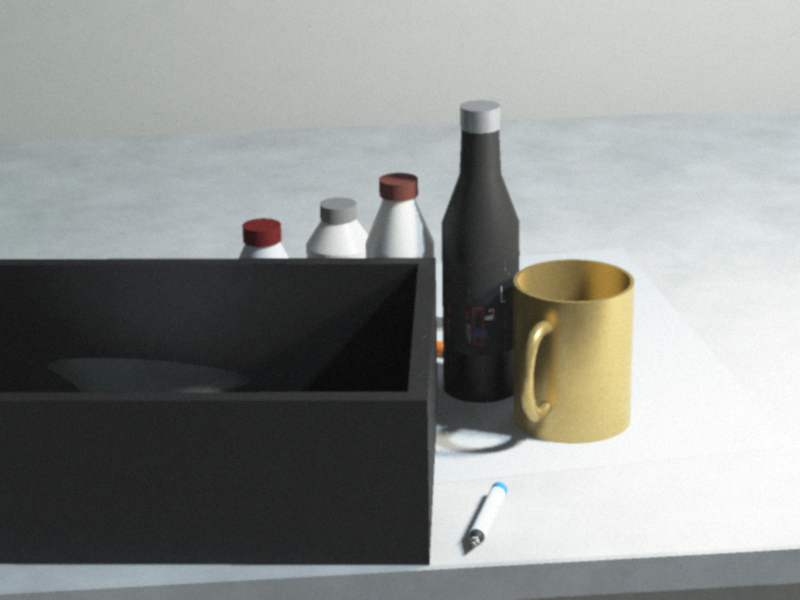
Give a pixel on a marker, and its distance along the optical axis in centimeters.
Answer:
(487, 514), 142.1 centimeters

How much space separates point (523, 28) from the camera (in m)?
2.279

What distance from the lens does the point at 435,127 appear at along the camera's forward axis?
7.531ft

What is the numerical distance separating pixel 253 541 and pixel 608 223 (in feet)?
2.375

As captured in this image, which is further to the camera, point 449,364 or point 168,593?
point 449,364

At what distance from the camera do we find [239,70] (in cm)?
227.0

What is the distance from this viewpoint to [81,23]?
2.236 metres

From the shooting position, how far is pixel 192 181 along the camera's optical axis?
2.136m

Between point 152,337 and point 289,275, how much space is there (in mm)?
119

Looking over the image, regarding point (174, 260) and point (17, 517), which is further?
point (174, 260)

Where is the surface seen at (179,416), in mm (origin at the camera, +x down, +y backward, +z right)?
(75, -1345, -143)

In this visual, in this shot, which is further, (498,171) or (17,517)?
(498,171)

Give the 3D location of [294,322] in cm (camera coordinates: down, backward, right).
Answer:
(1.7, -158.6, -8.0)

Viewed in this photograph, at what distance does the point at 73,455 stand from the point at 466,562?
26.9cm

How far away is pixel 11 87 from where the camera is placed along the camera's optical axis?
2255mm

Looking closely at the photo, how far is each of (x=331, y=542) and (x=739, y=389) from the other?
41.3cm

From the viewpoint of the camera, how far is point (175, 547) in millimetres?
1381

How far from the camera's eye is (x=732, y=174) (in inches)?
83.68
